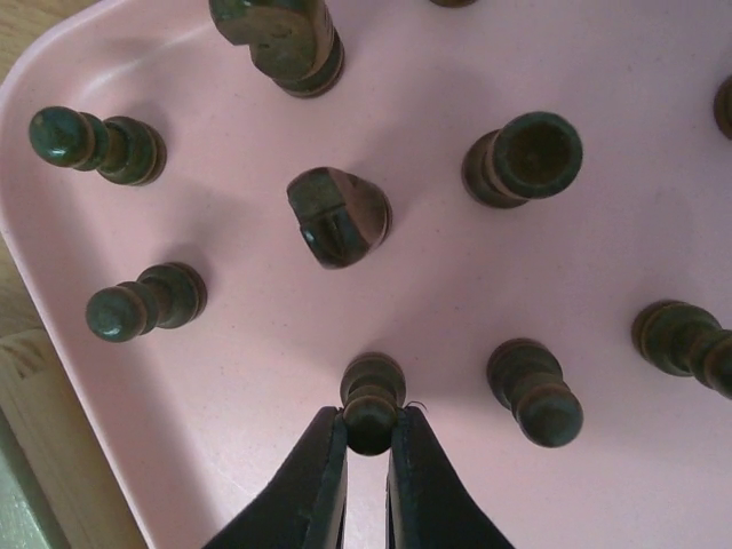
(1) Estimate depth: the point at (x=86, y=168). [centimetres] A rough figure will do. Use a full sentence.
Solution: The distance between the camera and the point at (x=86, y=168) comes out to 9 centimetres.
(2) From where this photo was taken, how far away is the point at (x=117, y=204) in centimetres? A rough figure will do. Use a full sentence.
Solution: In this image, the depth of the point at (x=117, y=204) is roughly 11 centimetres.
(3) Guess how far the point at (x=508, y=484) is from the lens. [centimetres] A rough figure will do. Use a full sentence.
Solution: The scene depth at the point at (x=508, y=484) is 11 centimetres.
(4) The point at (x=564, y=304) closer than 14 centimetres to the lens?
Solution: Yes
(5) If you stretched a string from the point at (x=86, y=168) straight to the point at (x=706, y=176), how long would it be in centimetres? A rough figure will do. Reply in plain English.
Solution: Straight-line distance, the point at (x=86, y=168) to the point at (x=706, y=176): 13 centimetres.
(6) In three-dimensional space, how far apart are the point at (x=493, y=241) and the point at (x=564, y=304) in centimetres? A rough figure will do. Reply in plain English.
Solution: Straight-line distance, the point at (x=493, y=241) to the point at (x=564, y=304): 2 centimetres.
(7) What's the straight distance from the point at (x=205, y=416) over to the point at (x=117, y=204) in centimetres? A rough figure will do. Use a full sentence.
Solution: A straight line from the point at (x=205, y=416) to the point at (x=117, y=204) would be 6 centimetres long.
